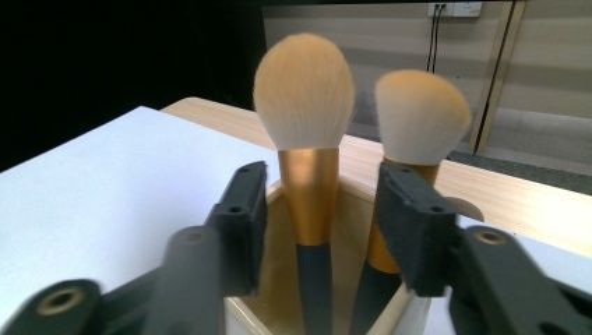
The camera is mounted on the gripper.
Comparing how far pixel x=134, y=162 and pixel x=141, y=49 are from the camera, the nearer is pixel x=134, y=162.
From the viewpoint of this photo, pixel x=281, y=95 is 13.3 cm away.
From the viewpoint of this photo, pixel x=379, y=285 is 12.0 cm away.
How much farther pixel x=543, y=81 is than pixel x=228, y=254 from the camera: 98.8 cm.
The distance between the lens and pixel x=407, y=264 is 8.1 cm.
